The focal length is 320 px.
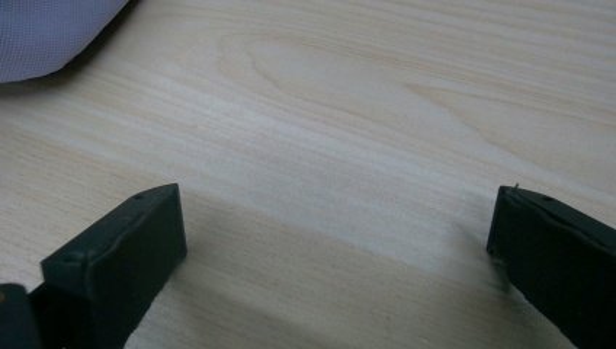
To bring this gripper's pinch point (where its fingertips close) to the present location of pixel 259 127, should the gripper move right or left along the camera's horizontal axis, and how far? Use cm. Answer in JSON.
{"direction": "left", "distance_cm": 2.7}

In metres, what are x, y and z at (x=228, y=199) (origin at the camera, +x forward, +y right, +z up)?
(0.105, -0.026, -0.009)

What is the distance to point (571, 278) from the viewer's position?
0.212 ft

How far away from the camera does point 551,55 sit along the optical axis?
135 millimetres

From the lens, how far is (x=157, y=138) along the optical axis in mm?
116

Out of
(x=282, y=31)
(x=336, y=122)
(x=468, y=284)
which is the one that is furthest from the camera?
(x=282, y=31)

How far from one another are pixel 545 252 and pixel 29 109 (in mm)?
175

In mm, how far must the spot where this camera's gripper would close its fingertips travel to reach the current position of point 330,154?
13

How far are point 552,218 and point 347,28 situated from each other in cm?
11.2

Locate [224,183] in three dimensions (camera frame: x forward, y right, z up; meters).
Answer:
(0.108, -0.028, -0.003)

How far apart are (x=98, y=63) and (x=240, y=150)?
78 mm

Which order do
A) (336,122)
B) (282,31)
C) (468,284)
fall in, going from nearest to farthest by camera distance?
(468,284)
(336,122)
(282,31)

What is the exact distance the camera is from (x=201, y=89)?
12.6cm

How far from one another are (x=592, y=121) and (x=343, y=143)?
0.096m

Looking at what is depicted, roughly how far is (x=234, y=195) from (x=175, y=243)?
3.3 cm

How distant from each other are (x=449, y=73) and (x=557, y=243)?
0.085 meters

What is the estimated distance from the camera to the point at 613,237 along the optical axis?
2.42 inches

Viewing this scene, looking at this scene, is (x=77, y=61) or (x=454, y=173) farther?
(x=77, y=61)

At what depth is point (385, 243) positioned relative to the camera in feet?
0.324

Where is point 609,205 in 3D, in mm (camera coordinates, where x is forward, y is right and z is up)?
(105, 101, -11)

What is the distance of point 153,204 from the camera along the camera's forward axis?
0.217 ft

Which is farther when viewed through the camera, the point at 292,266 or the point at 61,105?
the point at 61,105

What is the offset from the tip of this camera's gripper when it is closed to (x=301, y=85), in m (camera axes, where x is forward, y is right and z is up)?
(0.015, -0.011, 0.043)

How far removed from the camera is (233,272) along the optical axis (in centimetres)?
9.5

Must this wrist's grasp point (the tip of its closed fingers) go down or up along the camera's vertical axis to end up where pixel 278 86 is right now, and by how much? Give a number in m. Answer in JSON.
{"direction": "up", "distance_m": 0.042}

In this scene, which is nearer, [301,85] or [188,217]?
[188,217]

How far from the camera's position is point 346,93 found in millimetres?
126
